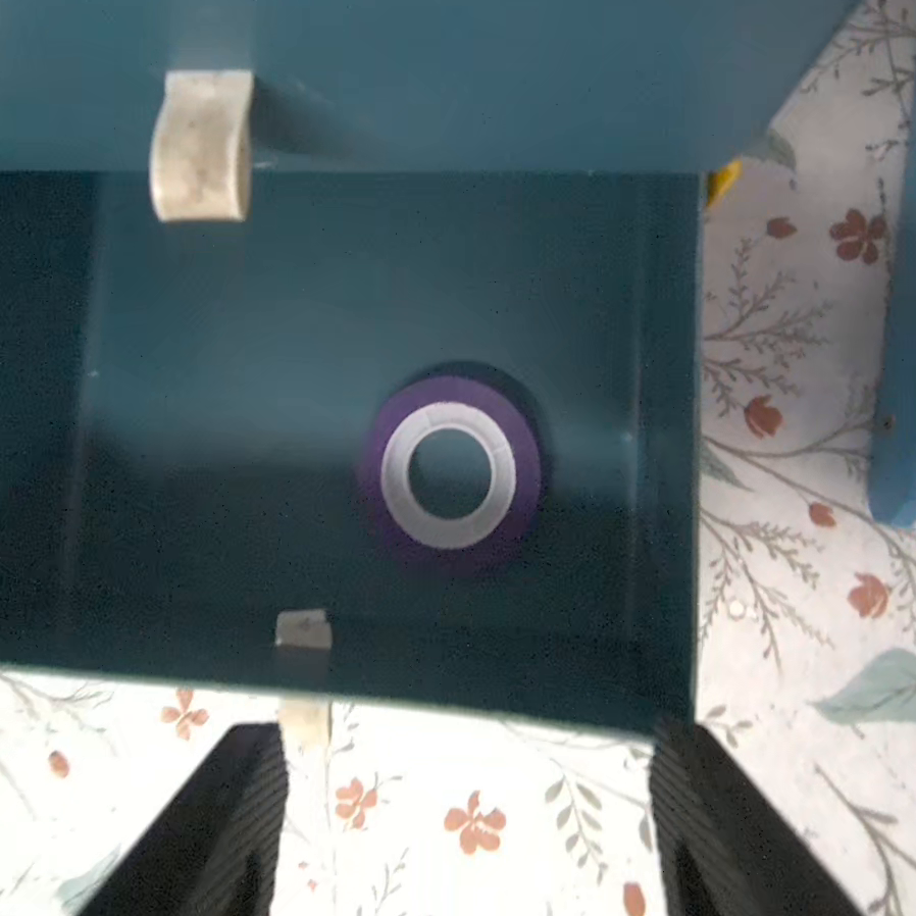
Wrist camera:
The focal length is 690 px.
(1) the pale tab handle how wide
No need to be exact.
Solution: 15 mm
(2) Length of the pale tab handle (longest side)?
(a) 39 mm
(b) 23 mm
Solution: (b) 23 mm
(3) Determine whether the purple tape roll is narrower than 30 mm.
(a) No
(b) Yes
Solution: (a) No
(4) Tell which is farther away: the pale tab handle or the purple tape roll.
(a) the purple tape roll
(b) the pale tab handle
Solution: (a) the purple tape roll
